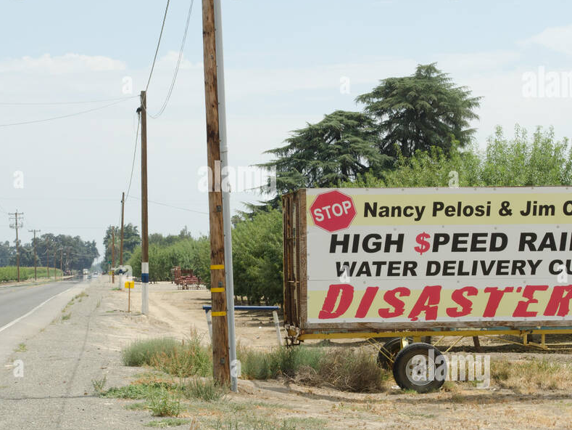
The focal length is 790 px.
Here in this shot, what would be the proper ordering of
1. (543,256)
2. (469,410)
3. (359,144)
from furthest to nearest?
(359,144) → (543,256) → (469,410)

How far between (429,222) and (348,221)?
156 cm

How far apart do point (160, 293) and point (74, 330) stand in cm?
4675

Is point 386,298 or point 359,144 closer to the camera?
point 386,298

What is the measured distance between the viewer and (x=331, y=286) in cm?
1479

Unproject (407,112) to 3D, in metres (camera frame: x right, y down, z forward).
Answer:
(7.74, -6.54, 50.76)

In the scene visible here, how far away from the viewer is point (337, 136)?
49.1m

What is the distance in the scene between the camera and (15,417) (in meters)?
9.96

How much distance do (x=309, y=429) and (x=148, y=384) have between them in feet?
13.0

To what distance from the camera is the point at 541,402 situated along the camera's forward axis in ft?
44.6

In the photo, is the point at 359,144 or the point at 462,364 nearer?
the point at 462,364

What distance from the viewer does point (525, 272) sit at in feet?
50.0

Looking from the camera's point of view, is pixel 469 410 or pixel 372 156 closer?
pixel 469 410

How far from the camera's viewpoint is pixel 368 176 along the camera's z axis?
41724 mm

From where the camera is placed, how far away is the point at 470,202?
15224 mm

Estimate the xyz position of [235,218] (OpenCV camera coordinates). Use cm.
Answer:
(-317, 25, 4971)

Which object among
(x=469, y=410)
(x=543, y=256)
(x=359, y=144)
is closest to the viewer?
(x=469, y=410)

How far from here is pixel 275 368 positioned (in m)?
15.7

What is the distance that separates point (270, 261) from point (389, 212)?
18.3 metres

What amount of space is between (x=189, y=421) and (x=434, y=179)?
816 inches

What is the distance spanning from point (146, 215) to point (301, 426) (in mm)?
26028

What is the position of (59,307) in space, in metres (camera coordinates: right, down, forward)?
(-11.87, 4.85, 40.69)

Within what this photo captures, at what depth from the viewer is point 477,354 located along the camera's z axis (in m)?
17.7
